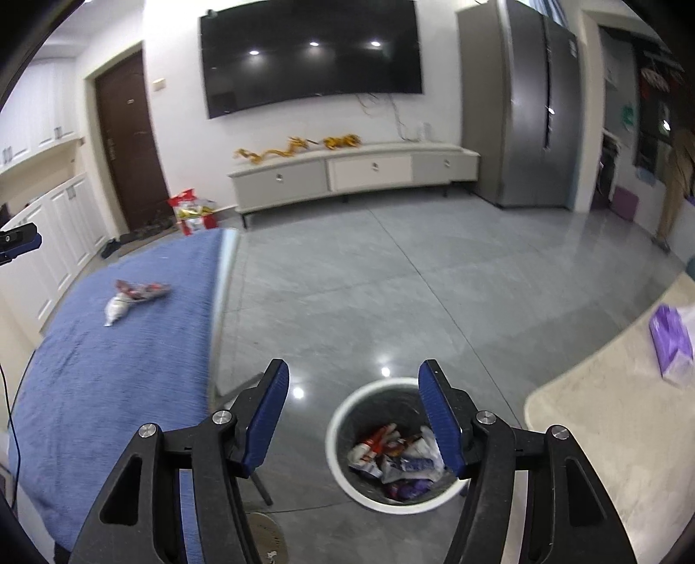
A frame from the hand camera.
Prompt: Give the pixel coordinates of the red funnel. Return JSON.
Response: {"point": null}

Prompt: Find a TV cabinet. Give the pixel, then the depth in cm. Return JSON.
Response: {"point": [348, 174], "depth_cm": 166}

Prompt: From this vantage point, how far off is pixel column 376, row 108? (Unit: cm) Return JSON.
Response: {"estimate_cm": 164}

